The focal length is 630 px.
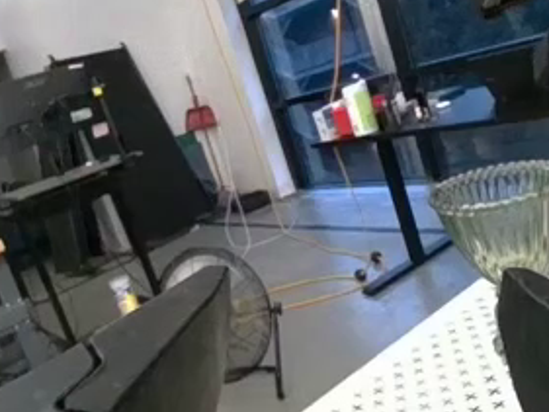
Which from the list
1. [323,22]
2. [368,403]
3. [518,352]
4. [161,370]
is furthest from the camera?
[323,22]

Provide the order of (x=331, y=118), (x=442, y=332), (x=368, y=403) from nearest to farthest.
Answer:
(x=368, y=403)
(x=442, y=332)
(x=331, y=118)

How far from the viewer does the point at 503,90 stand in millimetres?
2596

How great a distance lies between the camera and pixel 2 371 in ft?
9.544

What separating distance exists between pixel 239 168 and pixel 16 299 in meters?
2.406

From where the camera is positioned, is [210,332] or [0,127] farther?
[0,127]

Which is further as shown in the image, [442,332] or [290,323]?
[290,323]

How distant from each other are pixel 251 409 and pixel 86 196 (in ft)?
4.893

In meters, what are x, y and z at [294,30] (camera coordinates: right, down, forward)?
(0.147, -1.281, 4.567)

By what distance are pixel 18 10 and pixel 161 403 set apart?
489.7 centimetres

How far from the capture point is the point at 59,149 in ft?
10.671

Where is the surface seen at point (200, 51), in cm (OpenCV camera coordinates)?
(-57.6, -121.2, 496.0)

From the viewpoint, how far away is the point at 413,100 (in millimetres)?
2914

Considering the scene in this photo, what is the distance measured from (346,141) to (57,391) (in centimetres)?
290.8

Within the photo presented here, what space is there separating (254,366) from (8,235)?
1.568 meters

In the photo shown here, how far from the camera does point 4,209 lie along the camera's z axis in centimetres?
331.8

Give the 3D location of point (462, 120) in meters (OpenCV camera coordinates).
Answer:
(0.762, -0.348, 2.519)

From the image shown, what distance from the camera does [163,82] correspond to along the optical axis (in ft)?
16.018

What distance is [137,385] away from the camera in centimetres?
6.7

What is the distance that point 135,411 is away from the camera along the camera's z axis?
0.215ft

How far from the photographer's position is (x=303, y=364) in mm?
2660

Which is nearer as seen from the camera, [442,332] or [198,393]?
[198,393]

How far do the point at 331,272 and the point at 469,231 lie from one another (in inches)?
130.01
